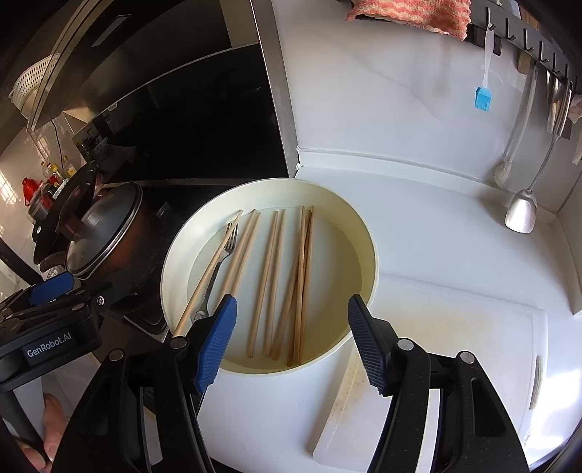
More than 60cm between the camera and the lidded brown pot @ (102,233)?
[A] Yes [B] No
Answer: B
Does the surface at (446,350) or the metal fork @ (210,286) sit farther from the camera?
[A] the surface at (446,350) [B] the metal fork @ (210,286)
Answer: B
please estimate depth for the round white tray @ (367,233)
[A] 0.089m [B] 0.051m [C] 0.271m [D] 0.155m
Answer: C
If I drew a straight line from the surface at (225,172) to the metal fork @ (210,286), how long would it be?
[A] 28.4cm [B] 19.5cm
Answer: A
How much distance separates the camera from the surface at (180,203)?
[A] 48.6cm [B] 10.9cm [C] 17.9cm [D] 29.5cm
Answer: A
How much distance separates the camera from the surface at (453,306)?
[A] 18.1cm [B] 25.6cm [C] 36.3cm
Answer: B
